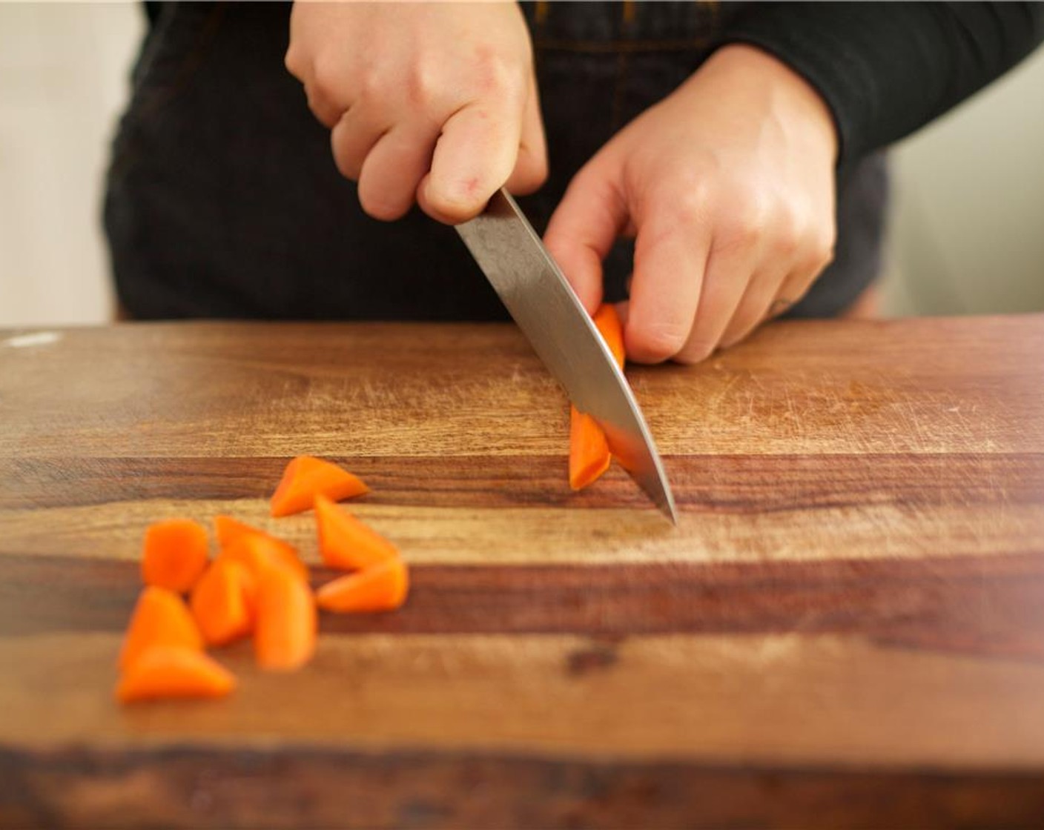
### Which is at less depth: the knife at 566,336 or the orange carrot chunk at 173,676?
The orange carrot chunk.

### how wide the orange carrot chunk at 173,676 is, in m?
0.017 m.

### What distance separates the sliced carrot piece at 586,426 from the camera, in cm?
69.4 cm.

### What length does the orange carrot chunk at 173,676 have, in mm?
37 mm.

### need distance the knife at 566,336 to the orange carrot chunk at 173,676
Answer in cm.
24.0 cm.

